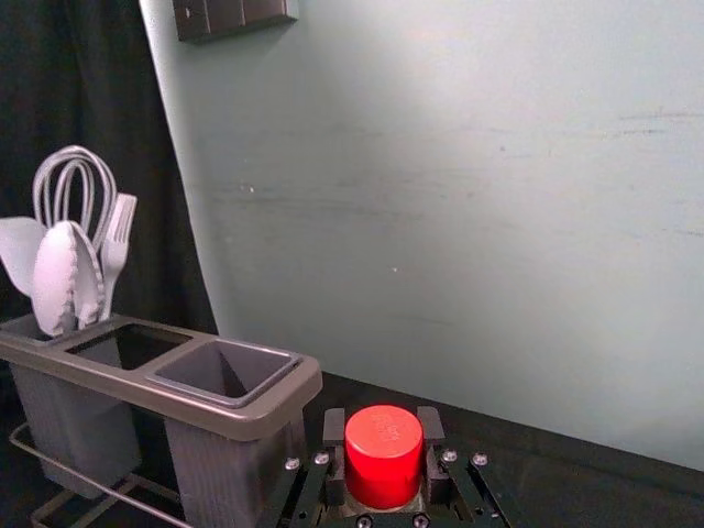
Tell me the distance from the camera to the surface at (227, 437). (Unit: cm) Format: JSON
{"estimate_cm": 19.0}
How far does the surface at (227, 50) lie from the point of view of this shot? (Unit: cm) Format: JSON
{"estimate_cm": 82.4}
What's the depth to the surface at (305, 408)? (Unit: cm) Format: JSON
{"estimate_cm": 46.2}
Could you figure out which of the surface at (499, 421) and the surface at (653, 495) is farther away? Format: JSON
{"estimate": "surface at (499, 421)"}
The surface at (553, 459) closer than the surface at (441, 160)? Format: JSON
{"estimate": true}
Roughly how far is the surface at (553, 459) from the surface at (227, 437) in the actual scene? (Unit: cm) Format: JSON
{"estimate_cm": 30.9}
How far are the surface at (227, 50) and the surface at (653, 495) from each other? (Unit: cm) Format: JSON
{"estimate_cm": 90.1}
